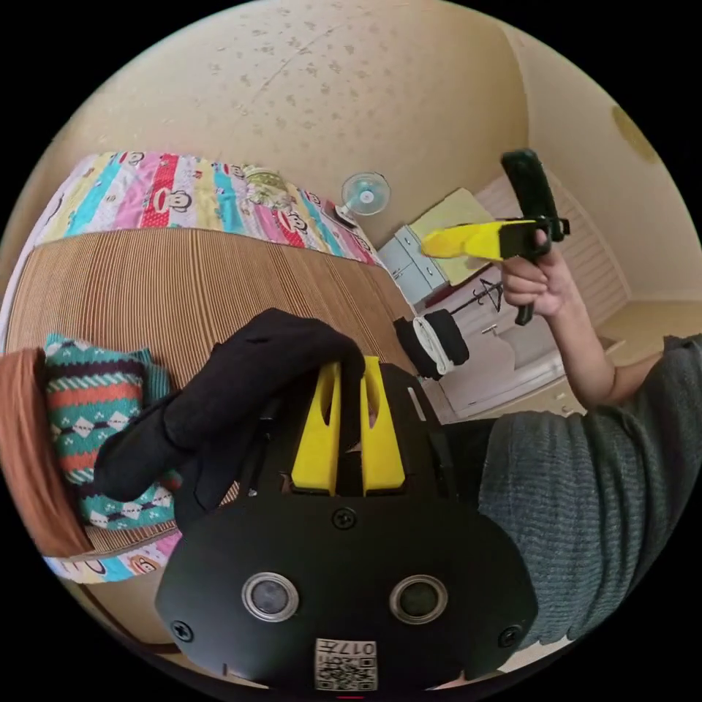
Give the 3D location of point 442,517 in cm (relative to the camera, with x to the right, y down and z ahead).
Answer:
(2.5, 4.5, 4.5)

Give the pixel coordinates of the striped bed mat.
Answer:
(183,285)

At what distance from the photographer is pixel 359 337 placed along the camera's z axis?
3.070 feet

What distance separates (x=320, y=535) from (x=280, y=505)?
0.048ft

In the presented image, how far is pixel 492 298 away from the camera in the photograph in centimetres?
237.2

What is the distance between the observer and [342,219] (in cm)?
145.3

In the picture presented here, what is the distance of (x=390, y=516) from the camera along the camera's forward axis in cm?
4.7

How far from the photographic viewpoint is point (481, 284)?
2389 millimetres

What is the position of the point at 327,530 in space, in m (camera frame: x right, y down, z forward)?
(-0.007, 0.045, 0.043)

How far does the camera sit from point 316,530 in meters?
0.04

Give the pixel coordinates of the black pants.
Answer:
(242, 380)

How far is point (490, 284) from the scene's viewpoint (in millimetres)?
2327

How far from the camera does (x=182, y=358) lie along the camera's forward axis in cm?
39.4

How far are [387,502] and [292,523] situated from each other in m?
0.03

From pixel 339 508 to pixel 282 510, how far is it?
0.053 feet
